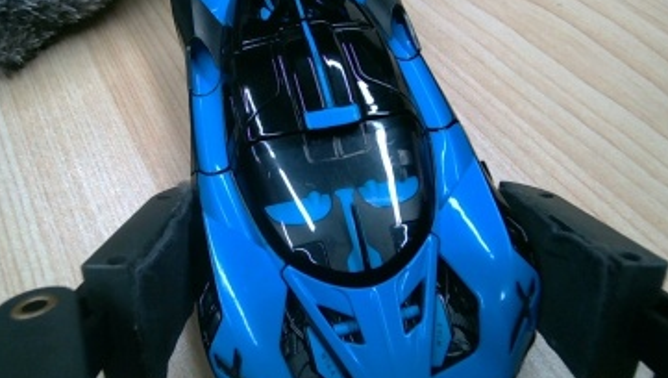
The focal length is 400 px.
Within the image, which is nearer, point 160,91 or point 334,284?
point 334,284

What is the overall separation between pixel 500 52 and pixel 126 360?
142 mm

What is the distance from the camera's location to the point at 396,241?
7.3 cm

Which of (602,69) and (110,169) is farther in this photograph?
(602,69)

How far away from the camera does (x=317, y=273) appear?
7.1 centimetres

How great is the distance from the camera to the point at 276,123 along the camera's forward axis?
7.8 centimetres

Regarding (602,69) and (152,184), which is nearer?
(152,184)

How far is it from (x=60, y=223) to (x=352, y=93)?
88mm

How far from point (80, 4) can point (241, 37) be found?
0.274ft

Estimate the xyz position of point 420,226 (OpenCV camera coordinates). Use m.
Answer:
(0.016, 0.007, 0.074)

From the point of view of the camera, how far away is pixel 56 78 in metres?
0.129

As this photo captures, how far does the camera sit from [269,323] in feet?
0.227

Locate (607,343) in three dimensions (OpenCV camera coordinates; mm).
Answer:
(43, 24, 66)

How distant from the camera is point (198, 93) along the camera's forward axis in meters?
0.082

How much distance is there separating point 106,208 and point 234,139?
0.182 feet

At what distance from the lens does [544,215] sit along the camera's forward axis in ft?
0.253

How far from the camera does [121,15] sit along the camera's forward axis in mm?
143

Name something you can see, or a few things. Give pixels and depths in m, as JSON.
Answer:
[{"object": "glossy blue-and-black toy car", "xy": [330, 167], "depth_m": 0.076}]
